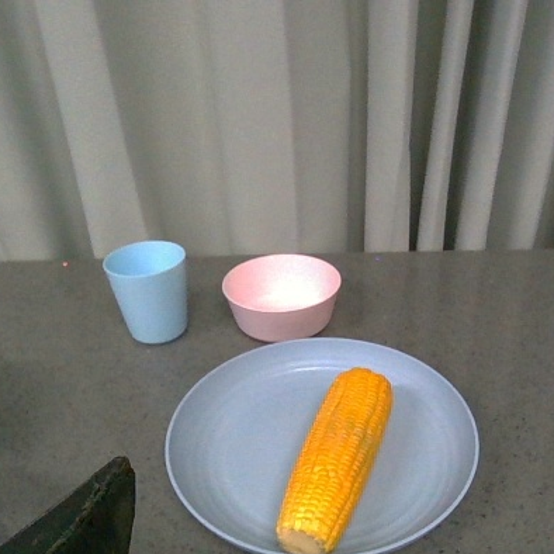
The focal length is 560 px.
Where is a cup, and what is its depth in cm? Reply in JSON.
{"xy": [151, 291], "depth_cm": 50.6}
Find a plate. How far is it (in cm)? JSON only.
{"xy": [238, 428], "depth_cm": 43.6}
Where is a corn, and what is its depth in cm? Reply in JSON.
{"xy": [340, 446], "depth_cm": 36.1}
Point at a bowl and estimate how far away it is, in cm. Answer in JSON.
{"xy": [281, 295], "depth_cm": 59.9}
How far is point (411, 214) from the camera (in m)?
0.706
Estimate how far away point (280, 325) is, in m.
0.523
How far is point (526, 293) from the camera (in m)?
0.622
